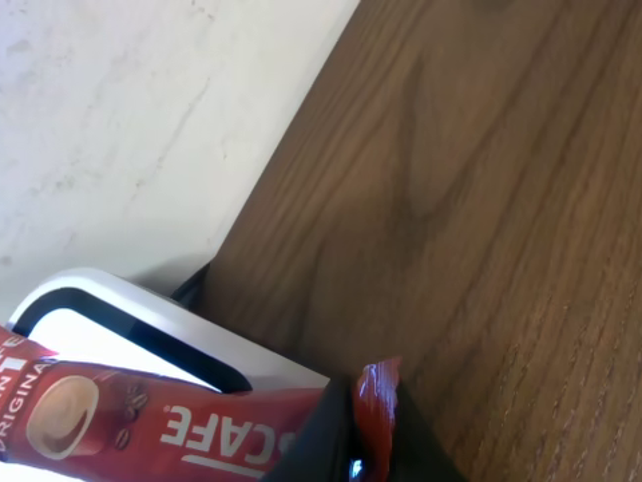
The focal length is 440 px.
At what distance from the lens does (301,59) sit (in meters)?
0.254

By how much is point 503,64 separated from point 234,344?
0.169 meters

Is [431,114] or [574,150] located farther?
[431,114]

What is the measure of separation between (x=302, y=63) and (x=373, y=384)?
0.219 m

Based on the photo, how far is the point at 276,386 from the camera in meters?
0.110

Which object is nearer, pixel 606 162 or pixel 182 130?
pixel 606 162

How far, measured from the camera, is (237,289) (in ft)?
0.732

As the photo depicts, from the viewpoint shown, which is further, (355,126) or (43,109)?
(355,126)

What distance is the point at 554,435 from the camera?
125 millimetres

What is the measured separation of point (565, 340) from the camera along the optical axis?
0.440 ft

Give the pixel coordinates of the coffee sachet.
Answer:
[133,422]

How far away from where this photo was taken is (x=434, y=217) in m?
0.180

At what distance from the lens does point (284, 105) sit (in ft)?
0.830

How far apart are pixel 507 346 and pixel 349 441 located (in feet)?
0.293

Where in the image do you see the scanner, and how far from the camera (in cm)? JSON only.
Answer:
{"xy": [119, 297], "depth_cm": 13.2}

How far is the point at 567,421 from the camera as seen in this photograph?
12.5cm

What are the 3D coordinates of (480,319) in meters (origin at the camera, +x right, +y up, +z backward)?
(0.058, -0.028, -0.152)

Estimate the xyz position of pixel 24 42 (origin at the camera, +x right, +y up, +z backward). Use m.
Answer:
(-0.109, 0.073, -0.170)
